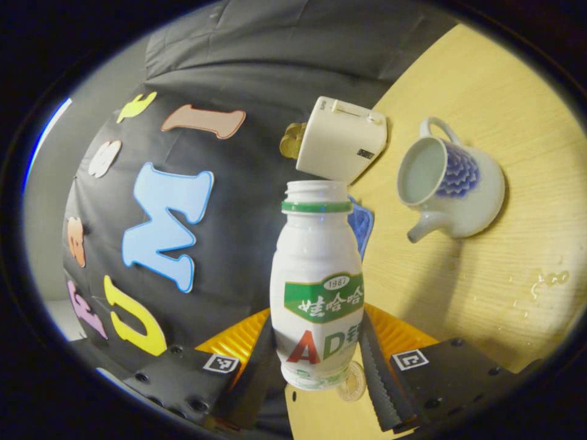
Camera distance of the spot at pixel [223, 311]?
17.3 inches.

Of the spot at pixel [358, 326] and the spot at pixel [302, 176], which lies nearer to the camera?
The spot at pixel [358, 326].

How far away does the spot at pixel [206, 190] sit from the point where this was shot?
17.7 inches.

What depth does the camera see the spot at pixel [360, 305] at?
3.8 inches.

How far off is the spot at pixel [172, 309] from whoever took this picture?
17.0 inches.

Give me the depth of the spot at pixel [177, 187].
17.5 inches.

